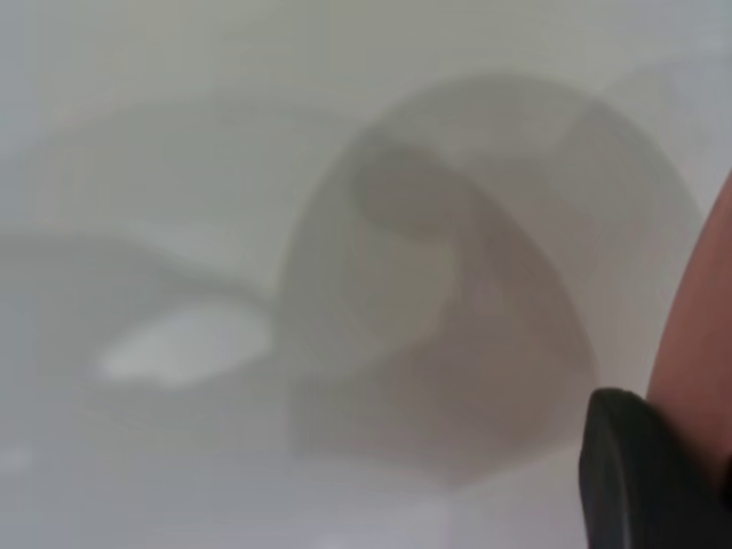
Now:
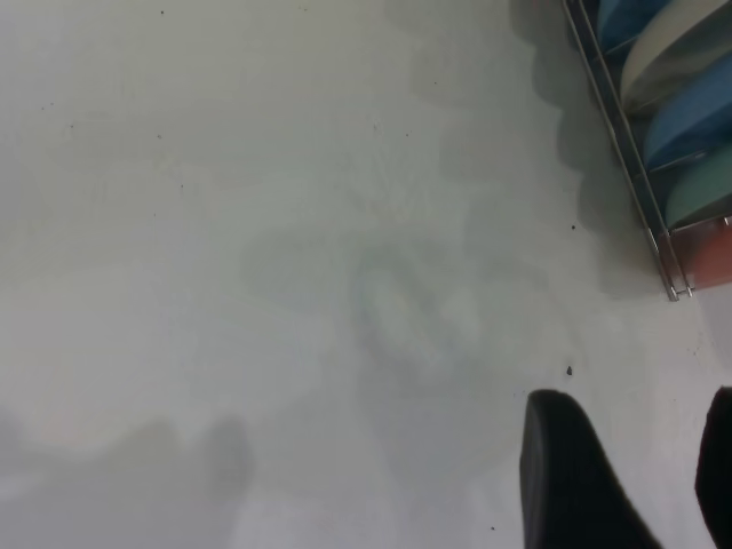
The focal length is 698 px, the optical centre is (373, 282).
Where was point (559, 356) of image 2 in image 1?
out of view
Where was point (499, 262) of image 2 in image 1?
out of view
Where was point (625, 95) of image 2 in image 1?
out of view
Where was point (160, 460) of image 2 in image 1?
[431, 289]
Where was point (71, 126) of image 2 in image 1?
out of view
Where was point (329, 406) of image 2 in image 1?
[577, 274]
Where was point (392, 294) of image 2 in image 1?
[649, 177]
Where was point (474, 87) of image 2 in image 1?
out of view
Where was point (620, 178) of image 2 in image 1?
out of view
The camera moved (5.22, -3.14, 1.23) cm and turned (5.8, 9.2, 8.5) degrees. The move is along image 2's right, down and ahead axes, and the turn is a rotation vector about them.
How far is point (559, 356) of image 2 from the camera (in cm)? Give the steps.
In image 1: out of view, so can't triangulate
Depth by eye ~ 35.0 cm
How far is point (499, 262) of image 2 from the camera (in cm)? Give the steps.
In image 1: out of view, so can't triangulate
Depth by eye ~ 34.1 cm
